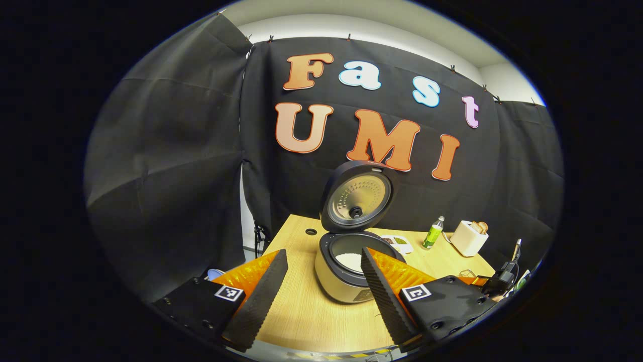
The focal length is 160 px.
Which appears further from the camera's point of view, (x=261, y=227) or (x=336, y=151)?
(x=261, y=227)

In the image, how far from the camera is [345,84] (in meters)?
0.70

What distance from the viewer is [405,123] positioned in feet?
2.29

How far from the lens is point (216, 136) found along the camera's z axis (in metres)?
0.66

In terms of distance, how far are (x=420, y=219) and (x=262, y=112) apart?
1218 millimetres

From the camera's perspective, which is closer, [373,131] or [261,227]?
[373,131]

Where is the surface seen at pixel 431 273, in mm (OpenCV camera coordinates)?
(458, 421, 450)

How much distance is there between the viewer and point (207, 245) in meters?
0.70

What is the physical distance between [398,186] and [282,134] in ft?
2.28

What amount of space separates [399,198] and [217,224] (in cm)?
106.7

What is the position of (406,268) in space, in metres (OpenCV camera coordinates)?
(0.064, 0.071, 0.092)

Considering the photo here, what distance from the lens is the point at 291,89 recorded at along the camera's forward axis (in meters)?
0.75

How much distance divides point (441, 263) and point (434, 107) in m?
0.92

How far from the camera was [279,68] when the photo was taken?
71.4 cm

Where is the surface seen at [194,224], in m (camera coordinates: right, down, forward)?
(-0.630, 0.228, 0.592)

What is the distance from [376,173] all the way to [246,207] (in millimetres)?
945

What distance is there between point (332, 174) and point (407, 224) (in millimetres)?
728

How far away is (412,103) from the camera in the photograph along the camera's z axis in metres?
0.66

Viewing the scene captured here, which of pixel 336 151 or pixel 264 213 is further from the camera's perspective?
pixel 264 213

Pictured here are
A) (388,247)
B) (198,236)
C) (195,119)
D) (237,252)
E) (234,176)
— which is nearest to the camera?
(388,247)

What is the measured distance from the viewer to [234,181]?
2.887 ft

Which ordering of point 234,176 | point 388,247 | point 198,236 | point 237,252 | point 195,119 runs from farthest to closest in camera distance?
point 237,252, point 234,176, point 198,236, point 195,119, point 388,247

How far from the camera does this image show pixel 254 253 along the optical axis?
48.51 inches
